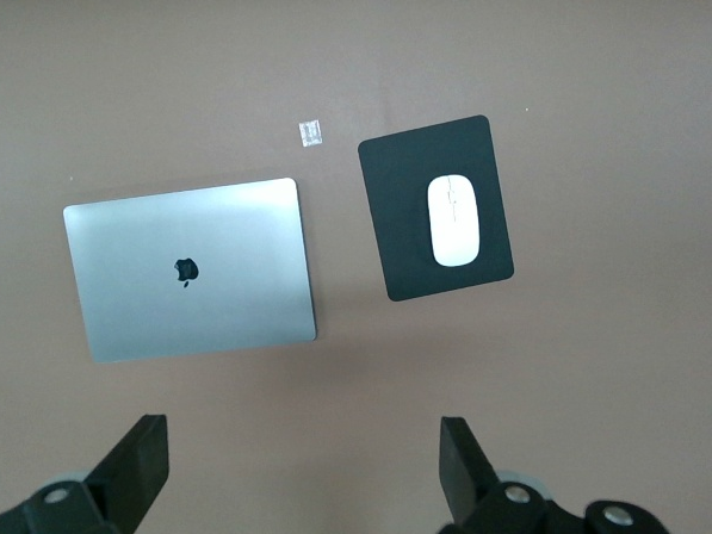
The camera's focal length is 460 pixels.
Along the line the hand is pointing, how far ahead of the fingertips does the mouse located at (453, 218) lie? Answer in a sentence.
Answer:
The forward offset of the mouse located at (453, 218) from the gripper's fingertips along the approach axis is 40.9 centimetres.
Lateral offset, tool tip to the mouse located at (453, 218)? Answer in a sentence.
Answer:
The left-right offset of the mouse located at (453, 218) with respect to the end effector is 15.6 centimetres to the right.
